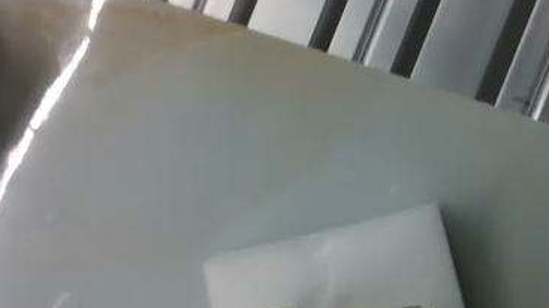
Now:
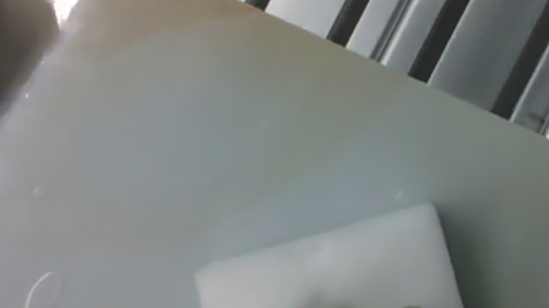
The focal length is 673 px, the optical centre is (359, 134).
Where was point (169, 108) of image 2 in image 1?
[166, 128]
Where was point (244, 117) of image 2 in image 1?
[237, 129]
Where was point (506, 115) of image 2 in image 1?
[491, 101]
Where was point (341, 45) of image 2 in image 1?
[323, 51]
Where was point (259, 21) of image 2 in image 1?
[243, 37]
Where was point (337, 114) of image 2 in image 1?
[326, 117]
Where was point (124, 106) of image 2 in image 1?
[125, 131]
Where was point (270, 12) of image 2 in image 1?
[252, 27]
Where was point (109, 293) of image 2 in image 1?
out of view
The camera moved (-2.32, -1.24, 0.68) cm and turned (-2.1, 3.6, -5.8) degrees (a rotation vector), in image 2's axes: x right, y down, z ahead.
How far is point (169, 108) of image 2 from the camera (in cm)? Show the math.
Match in image 1: (166, 128)
Lens distortion: small
Corrected for the turn = (166, 128) rotated by (2.1, -3.6, 5.8) degrees = (122, 81)
Parallax in x = 122 - 169 = -47 px
Pixels from centre = 122 - 359 = -237 px
Depth = (focal length * move right - pixels from centre * move ahead) / parallax = (673 * (-2.32) - (-237) * 0.68) / (-47) = (-1561.36 - (-161.16)) / (-47) = -1400.2 / (-47) = 29.8 cm
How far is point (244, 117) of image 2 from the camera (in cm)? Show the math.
Match in image 1: (237, 129)
Lens distortion: small
Corrected for the turn = (237, 129) rotated by (2.1, -3.6, 5.8) degrees = (195, 89)
Parallax in x = 195 - 244 = -49 px
Pixels from centre = 195 - 359 = -164 px
Depth = (focal length * move right - pixels from centre * move ahead) / parallax = (673 * (-2.32) - (-164) * 0.68) / (-49) = (-1561.36 - (-111.52)) / (-49) = -1449.84 / (-49) = 29.6 cm
